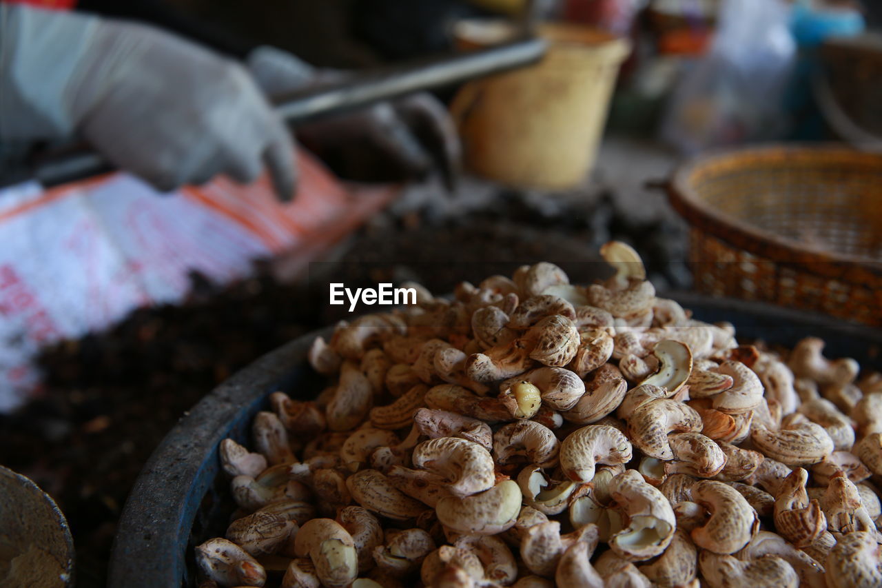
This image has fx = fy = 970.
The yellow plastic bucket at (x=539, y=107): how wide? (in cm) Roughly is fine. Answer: 17 centimetres.
